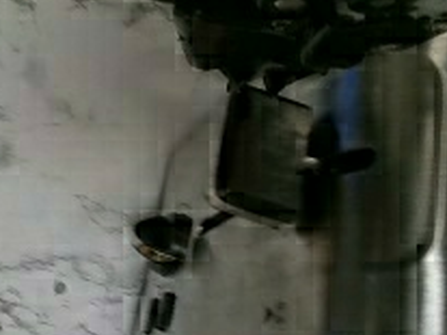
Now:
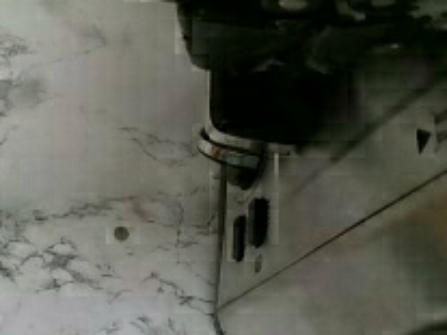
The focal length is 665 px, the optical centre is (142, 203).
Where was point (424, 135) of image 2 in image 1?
[269, 312]
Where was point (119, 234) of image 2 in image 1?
[58, 288]
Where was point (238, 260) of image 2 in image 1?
[147, 334]
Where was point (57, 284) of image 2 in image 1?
[0, 326]
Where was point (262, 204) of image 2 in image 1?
[170, 299]
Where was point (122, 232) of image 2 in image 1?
[60, 286]
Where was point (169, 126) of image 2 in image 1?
[114, 198]
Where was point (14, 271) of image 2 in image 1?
out of view
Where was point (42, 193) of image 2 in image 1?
out of view
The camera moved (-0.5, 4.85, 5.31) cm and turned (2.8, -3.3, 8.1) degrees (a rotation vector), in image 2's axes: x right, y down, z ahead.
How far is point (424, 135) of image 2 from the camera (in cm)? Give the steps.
Same point in image 1: (269, 312)
Lens distortion: small
With the camera's turn undone = (269, 312) rotated by (-2.8, 3.3, -8.1) degrees = (327, 325)
Disparity in y = 325 - 135 = 190 px
Pixels from centre = 325 - 203 = 122 px
Depth = (focal length * move down - pixels from centre * move ahead) / disparity = (665 * 4.85 - 122 * 5.31) / 190 = (3225.25 - 647.82) / 190 = 2577.43 / 190 = 13.6 cm
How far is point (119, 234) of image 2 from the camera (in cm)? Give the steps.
Same point in image 1: (58, 288)
Lens distortion: small
With the camera's turn undone = (58, 288) rotated by (-2.8, 3.3, -8.1) degrees = (111, 329)
Disparity in y = 329 - 234 = 95 px
Pixels from centre = 329 - 203 = 126 px
Depth = (focal length * move down - pixels from centre * move ahead) / disparity = (665 * 4.85 - 126 * 5.31) / 95 = (3225.25 - 669.06) / 95 = 2556.19 / 95 = 26.9 cm
